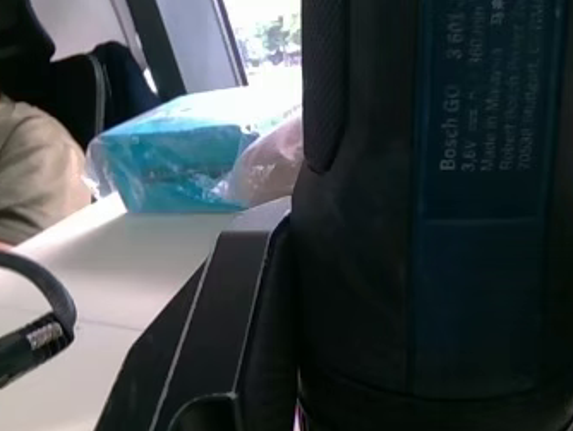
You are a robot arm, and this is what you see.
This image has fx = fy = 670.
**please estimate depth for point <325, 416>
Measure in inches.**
About 3.3in.

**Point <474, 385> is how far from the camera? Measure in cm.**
I'd estimate 7.4cm.

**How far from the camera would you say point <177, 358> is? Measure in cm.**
Point <177, 358> sits about 6.5cm away.

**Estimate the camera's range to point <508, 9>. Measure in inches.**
2.4in, roughly.

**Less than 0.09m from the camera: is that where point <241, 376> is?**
Yes.

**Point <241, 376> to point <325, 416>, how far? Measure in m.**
Somewhere around 0.026m.

